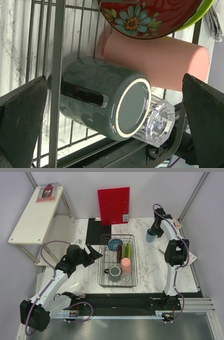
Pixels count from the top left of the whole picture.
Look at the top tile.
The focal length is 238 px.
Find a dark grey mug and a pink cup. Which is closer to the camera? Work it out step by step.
Dark grey mug: pixel (102, 99), depth ≈ 24.5 cm
Pink cup: pixel (155, 62), depth ≈ 29.5 cm
Compare the depths: 24.5 < 29.5
Closer to the camera: dark grey mug
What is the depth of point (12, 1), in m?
0.258
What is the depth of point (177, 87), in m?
0.290
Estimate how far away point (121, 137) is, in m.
0.266
